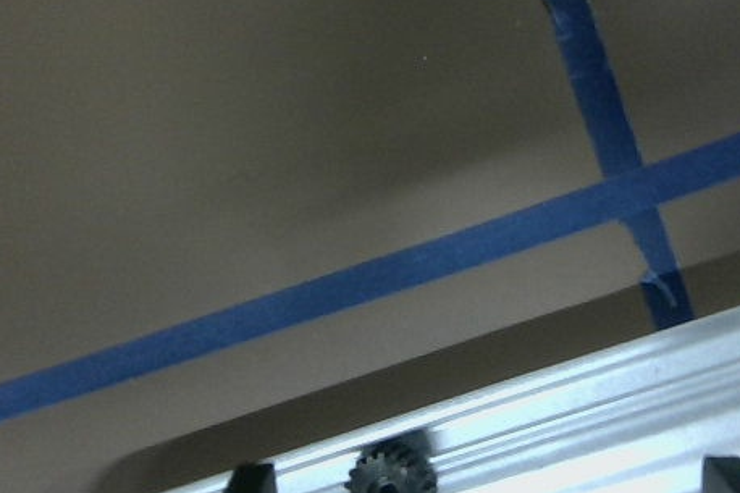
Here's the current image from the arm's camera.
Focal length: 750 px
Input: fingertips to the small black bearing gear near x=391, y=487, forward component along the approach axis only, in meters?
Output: 0.024 meters
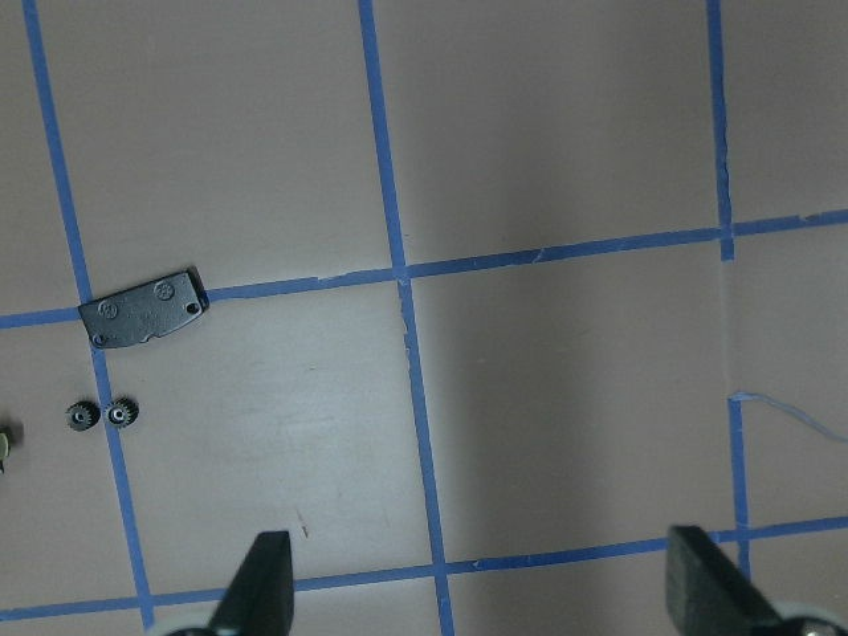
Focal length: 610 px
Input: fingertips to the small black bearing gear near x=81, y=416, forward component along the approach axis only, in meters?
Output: 0.304 meters
